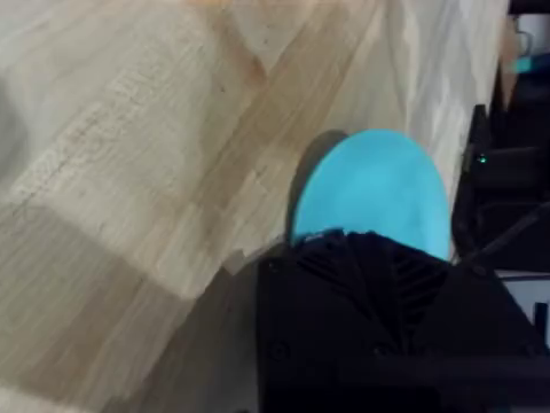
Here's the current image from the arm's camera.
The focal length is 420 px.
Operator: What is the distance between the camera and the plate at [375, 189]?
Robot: The plate at [375, 189] sits about 21.5 cm away.
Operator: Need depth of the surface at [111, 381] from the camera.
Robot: 11.7 cm, roughly.
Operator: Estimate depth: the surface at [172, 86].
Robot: It's roughly 13.8 cm from the lens.
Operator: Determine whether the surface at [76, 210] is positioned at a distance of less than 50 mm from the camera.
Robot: no
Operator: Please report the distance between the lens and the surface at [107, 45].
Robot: 11.8 cm.
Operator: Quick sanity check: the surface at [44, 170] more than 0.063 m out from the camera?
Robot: yes
